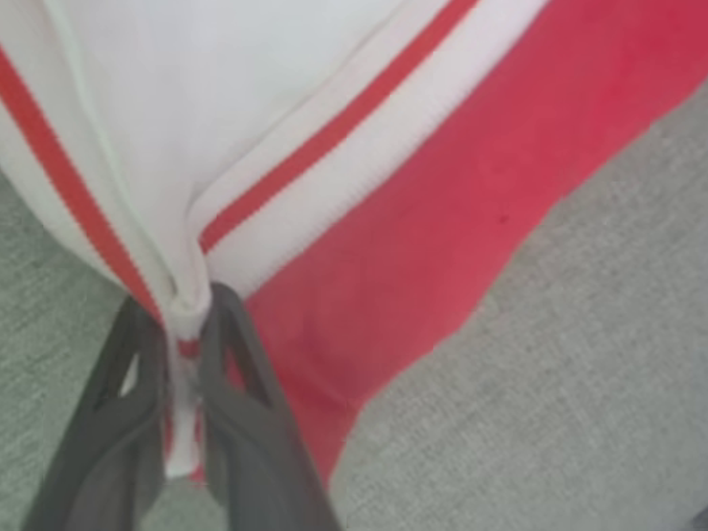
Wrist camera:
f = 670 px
From the viewpoint of this photo, the surface at x=448, y=352 is 140 millimeters away.
The surface at x=4, y=411 and the surface at x=345, y=130 are 77 millimeters apart.
In the real scene, the surface at x=651, y=129 and the surface at x=417, y=319 are separated by 59 millimeters, point to point.
The surface at x=609, y=103 has a depth from the camera of 133 millimeters.
From where the picture was taken, the surface at x=4, y=411 is about 107 millimeters away.
The z-distance from the camera to the surface at x=417, y=319 is 130 millimeters.
From where the picture was taken, the surface at x=651, y=129 is about 141 millimeters away.
The straight-line distance between the surface at x=689, y=286 and the surface at x=609, y=103 is 50 millimeters.
